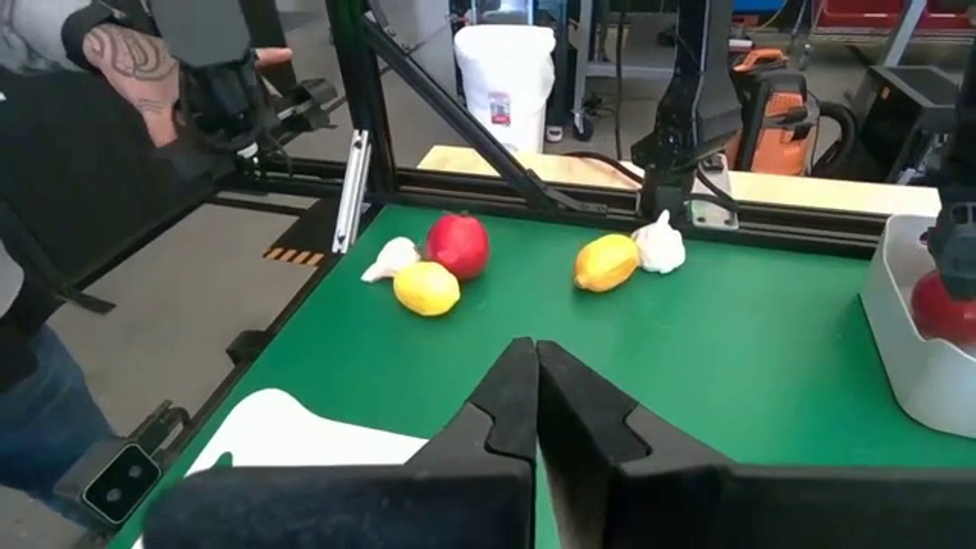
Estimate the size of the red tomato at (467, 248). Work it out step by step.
Real size: about 6.6 cm
Edge pixels: (433, 226), (487, 261)
Apparent size = sqrt((487 - 433)^2 + (261 - 226)^2) = 64 px
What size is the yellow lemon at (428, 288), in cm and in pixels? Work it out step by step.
Real size: about 6.5 cm
Edge pixels: (394, 288), (459, 288)
Apparent size = 459 - 394 = 65 px
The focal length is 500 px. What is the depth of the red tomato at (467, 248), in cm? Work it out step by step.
Distance = focal length * real size / apparent size = 500 * 6.6 / 64 = 51.6 cm
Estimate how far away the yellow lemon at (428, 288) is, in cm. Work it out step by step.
Distance = focal length * real size / apparent size = 500 * 6.5 / 65 = 50.0 cm
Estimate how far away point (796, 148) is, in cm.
186.6
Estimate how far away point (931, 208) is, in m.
0.61
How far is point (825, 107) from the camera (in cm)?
201.9
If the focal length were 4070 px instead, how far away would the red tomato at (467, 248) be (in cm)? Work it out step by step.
Distance = focal length * real size / apparent size = 4070 * 6.6 / 64 = 419.7 cm
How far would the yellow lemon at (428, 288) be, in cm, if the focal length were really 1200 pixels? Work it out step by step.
Distance = focal length * real size / apparent size = 1200 * 6.5 / 65 = 120.0 cm
